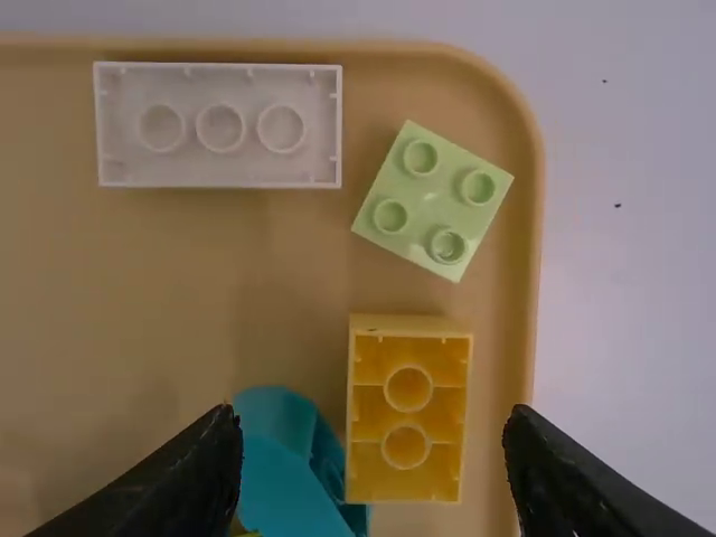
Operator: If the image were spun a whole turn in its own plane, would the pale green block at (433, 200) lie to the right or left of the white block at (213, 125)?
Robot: right
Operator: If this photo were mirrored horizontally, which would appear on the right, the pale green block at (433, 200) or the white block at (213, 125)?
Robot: the white block
